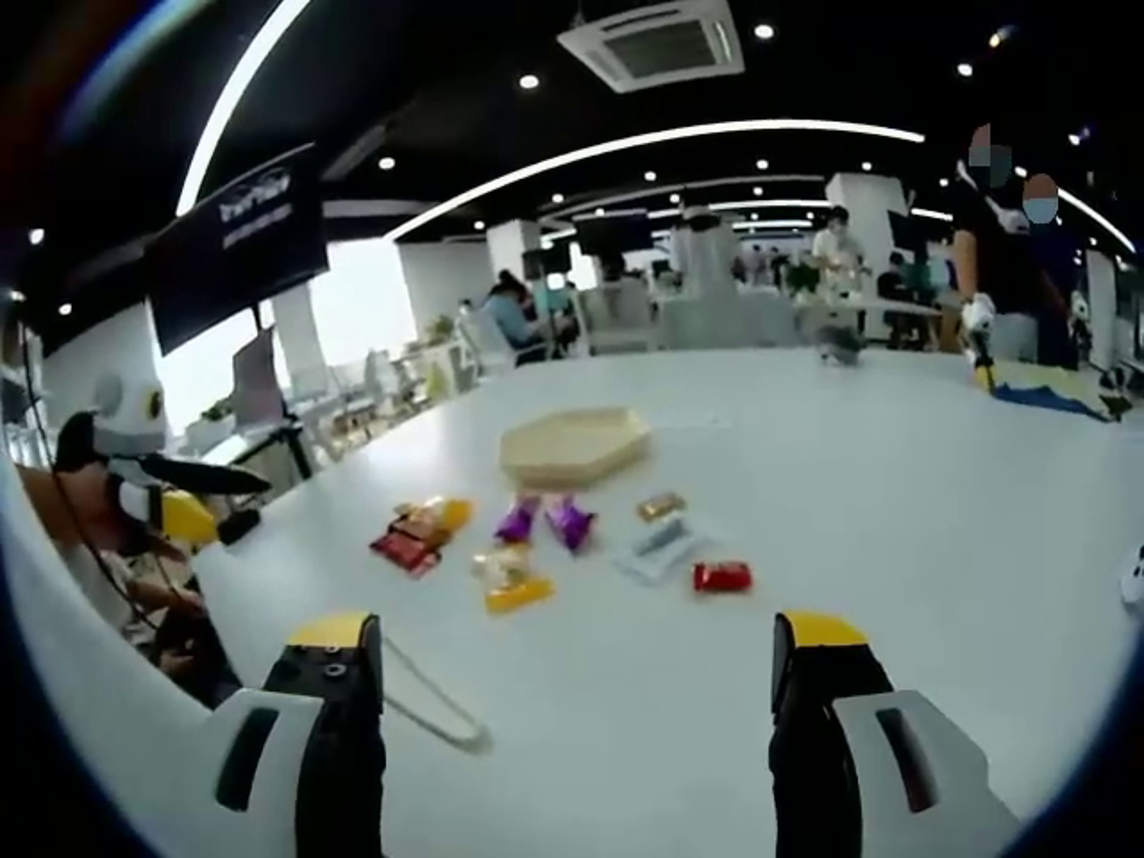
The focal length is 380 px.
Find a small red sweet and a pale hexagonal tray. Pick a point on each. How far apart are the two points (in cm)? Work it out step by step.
Small red sweet: at (728, 576), depth: about 24.1 cm
Pale hexagonal tray: at (565, 447), depth: about 52.7 cm
Gap across the image: about 15.2 cm
Depth gap = 52.7 - 24.1 = 28.6 cm
Straight-line distance = sqrt(gap across the image^2 + depth gap^2) = sqrt(15.2^2 + 28.6^2) = 32.4 cm
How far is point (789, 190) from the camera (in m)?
4.52
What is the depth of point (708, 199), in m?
5.16
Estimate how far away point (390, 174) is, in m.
3.15
